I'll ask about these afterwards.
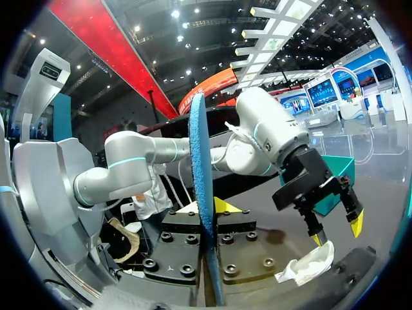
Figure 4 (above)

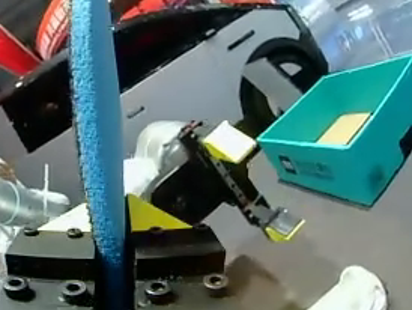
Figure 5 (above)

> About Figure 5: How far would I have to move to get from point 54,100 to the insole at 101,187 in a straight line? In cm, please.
282cm
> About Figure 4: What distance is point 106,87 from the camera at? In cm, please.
455cm
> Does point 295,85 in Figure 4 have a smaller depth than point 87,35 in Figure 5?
nope
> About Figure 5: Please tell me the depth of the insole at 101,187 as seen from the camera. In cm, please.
8cm
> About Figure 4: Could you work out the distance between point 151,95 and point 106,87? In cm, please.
236cm
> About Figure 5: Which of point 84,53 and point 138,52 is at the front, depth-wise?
point 84,53
